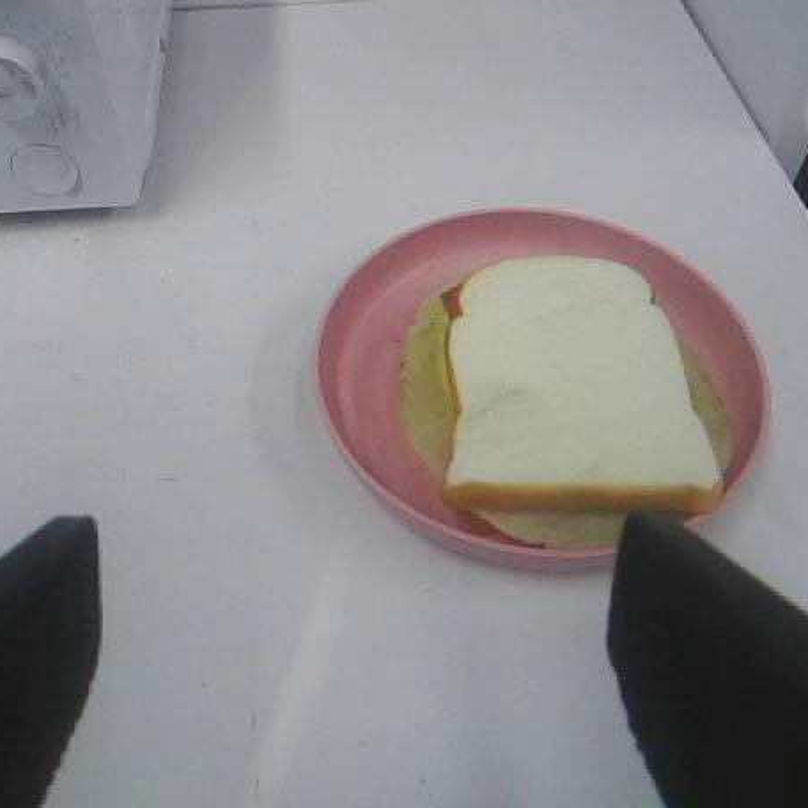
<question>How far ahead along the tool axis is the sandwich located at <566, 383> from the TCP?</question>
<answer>0.248 m</answer>
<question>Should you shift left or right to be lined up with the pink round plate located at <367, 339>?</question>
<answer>right</answer>
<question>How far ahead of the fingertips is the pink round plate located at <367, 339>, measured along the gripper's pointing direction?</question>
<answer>0.317 m</answer>
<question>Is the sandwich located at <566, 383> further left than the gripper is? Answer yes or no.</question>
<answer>no</answer>
